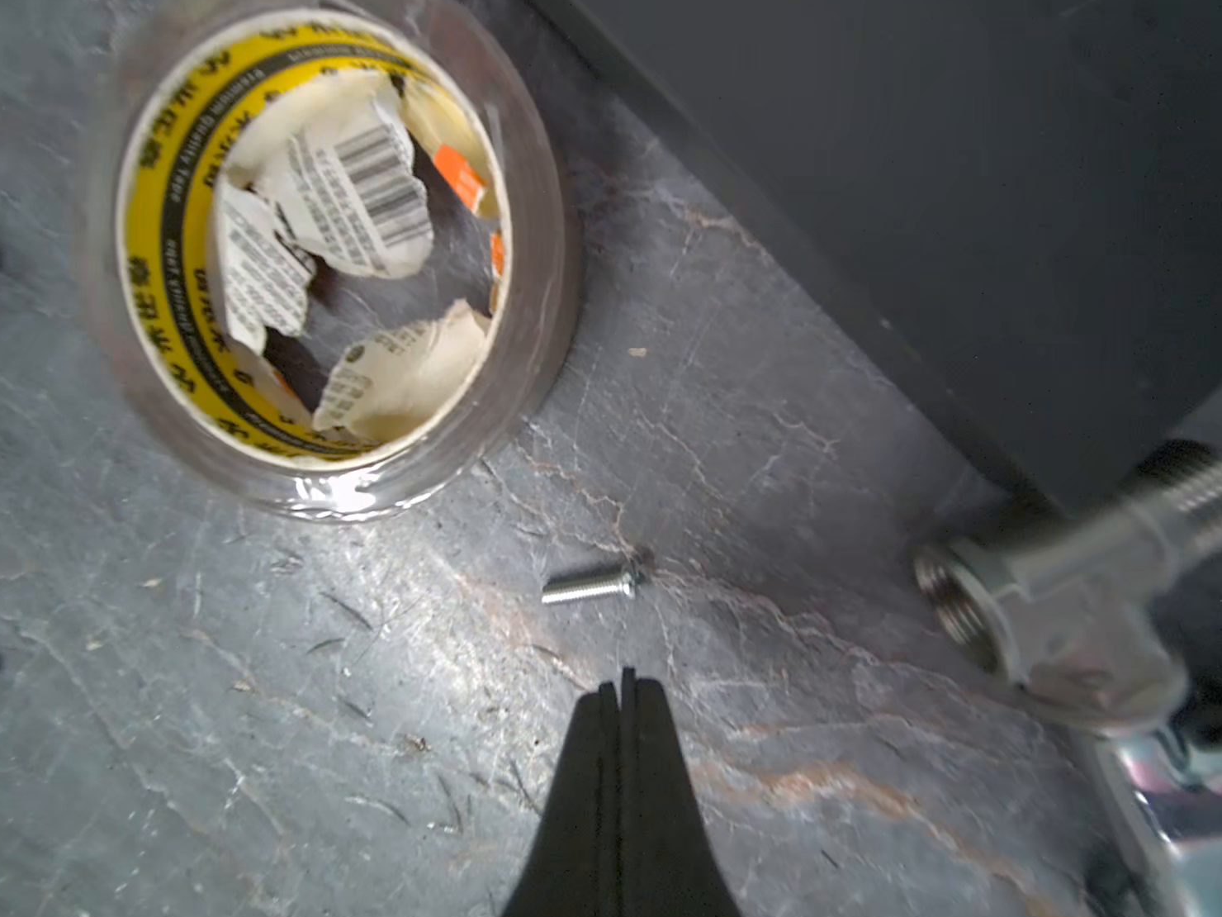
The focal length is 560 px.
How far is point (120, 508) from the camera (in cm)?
14.0
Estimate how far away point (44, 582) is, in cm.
14.4
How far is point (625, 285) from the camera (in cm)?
12.0
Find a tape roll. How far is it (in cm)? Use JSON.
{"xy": [301, 15], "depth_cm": 10.2}
